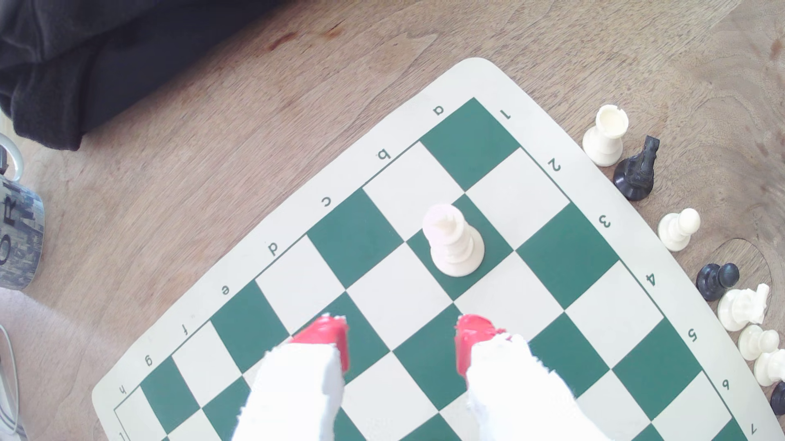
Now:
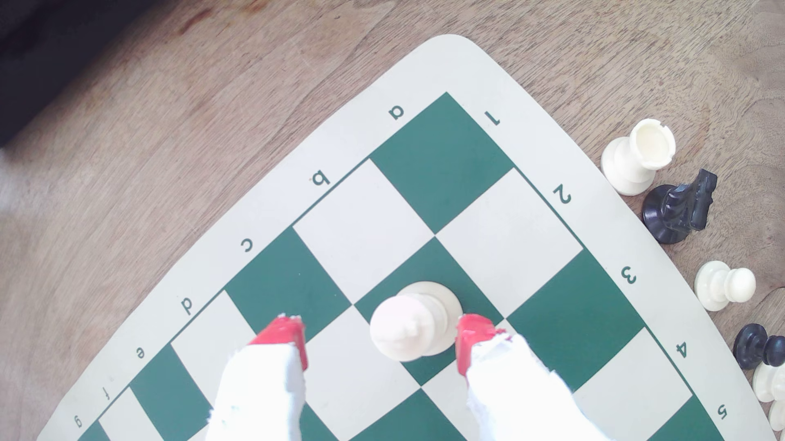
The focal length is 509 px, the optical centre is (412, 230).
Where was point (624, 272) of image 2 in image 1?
[601, 219]
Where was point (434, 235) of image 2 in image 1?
[464, 192]
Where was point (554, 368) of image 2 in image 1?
[551, 287]
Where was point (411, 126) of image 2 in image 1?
[449, 119]
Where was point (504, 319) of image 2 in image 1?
[514, 251]
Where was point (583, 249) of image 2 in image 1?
[570, 202]
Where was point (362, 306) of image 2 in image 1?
[411, 242]
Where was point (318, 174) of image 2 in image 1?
[382, 151]
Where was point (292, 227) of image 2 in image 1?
[362, 188]
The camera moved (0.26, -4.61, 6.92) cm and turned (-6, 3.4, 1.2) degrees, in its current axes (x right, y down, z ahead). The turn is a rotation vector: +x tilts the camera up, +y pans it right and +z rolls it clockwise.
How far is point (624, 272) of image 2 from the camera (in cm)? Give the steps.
Match in image 1: (601, 219)
Lens distortion: too large to triangulate
Depth ≈ 16.4 cm
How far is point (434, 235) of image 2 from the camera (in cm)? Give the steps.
Match in image 1: (464, 192)
Lens distortion: small
With the camera's turn undone = (464, 192) rotated by (6, -3.4, -1.2) degrees = (433, 137)
Parallax in y = 137 − 235 = -98 px
Pixels from centre = 137 − 230 = -93 px
Depth = (focal length × move down − pixels from centre × move ahead) ÷ parallax = (509 × (-4.61) − (-93) × 6.92) ÷ (-98) = (-2346.49 − (-643.56)) ÷ (-98) = -1702.93 ÷ (-98) = 17.4 cm
